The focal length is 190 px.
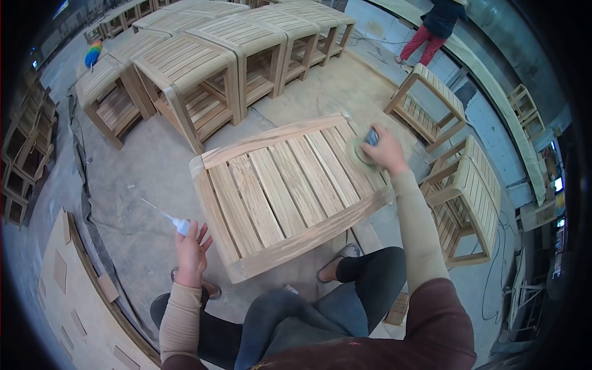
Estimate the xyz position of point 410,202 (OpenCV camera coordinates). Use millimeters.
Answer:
(231, 30, 313)

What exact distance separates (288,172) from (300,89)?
964 mm

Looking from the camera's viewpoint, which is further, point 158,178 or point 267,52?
point 267,52

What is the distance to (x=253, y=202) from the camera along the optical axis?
40.3 cm

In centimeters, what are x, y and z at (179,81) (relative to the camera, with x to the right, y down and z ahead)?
(-37.8, -36.2, 49.6)

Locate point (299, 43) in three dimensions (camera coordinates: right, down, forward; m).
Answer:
(0.078, -1.174, 1.229)

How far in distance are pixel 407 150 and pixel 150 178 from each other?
64.32 inches

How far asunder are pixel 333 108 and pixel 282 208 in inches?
38.01

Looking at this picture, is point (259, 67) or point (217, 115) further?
point (259, 67)

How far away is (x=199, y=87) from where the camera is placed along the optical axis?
0.851m

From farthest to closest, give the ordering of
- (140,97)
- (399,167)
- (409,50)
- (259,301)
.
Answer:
(409,50) → (140,97) → (259,301) → (399,167)

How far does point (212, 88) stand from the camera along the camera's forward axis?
0.876m

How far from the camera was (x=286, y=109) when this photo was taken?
1091 millimetres

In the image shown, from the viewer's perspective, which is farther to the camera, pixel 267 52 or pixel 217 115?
pixel 267 52

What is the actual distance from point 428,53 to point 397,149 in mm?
2278

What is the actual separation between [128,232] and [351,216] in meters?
1.018

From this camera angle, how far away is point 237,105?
0.844 metres

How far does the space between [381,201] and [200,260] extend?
1.478ft

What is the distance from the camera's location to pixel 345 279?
0.579 metres

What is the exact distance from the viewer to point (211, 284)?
665 millimetres

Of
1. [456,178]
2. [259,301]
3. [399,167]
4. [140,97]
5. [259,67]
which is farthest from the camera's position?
[259,67]

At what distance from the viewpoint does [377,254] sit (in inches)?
18.44

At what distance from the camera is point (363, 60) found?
4.936 ft
